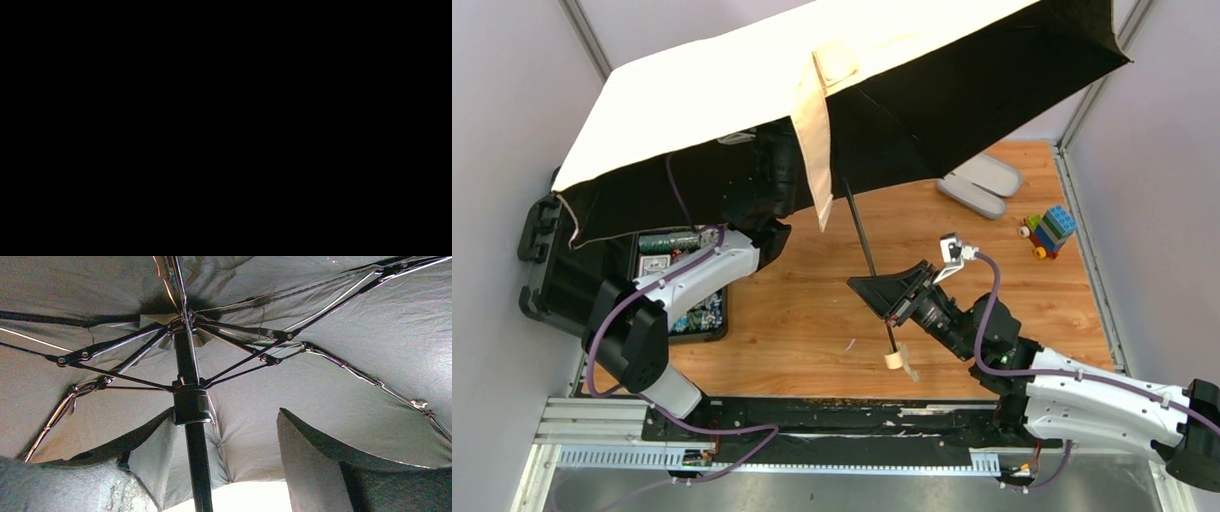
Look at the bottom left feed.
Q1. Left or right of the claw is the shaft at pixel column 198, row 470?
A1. Left.

